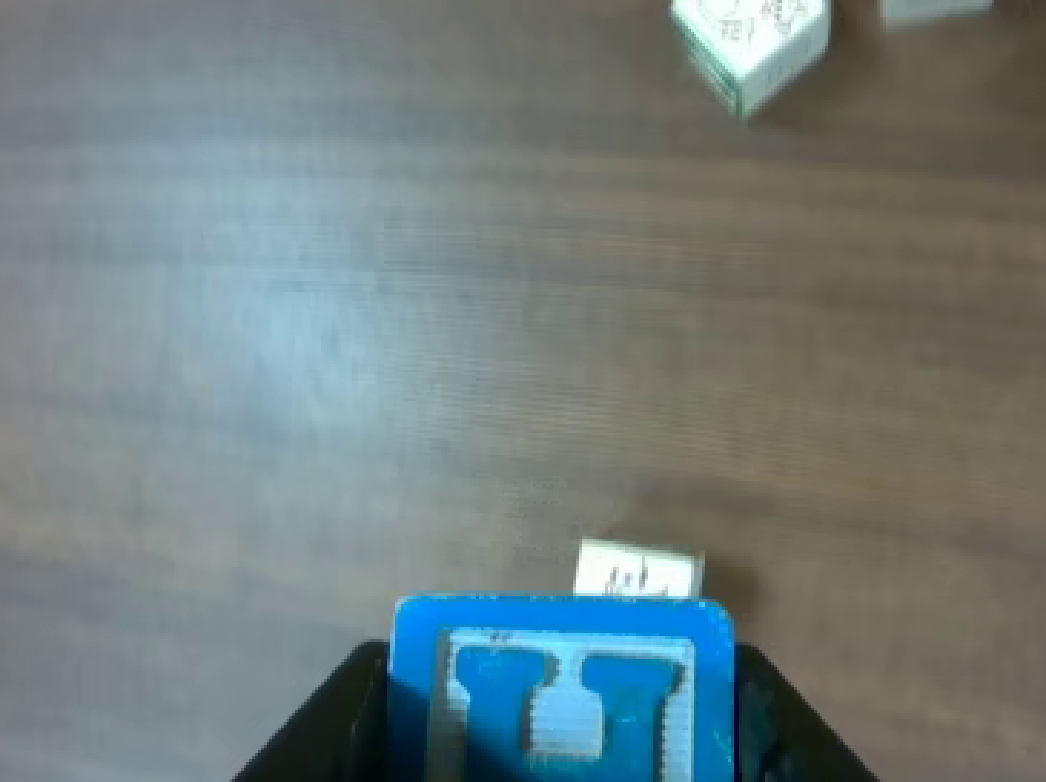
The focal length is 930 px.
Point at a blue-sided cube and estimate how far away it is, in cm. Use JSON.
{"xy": [557, 691], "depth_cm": 8.2}
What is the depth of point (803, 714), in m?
0.076
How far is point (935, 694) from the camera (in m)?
0.240
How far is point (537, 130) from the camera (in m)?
0.284
